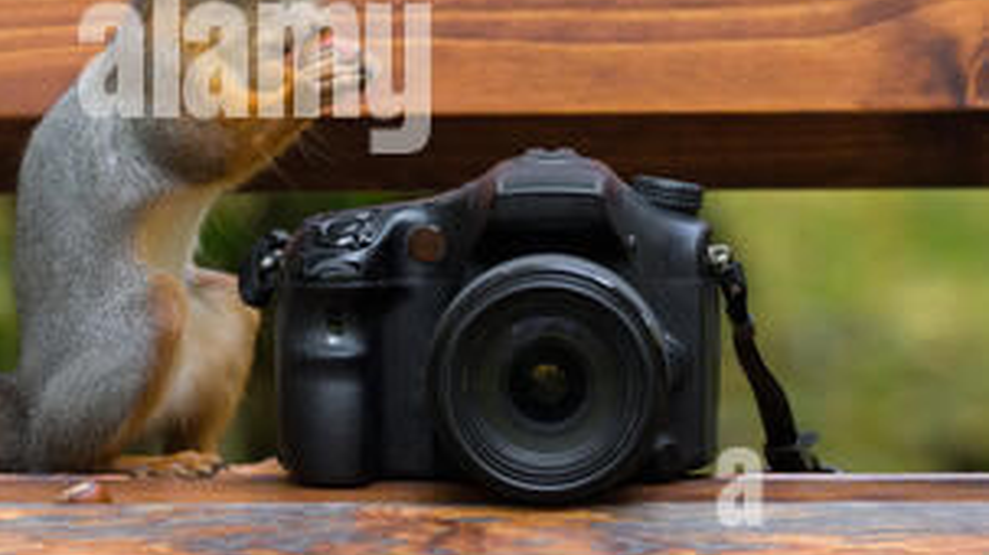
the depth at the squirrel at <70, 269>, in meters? I'd estimate 1.038 m.
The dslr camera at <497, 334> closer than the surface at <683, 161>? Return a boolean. true
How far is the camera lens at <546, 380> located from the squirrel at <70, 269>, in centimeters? About 17.0 cm, straight-line.
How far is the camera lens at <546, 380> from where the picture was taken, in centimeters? 95.9 cm, roughly.
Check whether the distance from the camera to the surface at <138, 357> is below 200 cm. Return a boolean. true
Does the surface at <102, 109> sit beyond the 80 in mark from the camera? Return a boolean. false
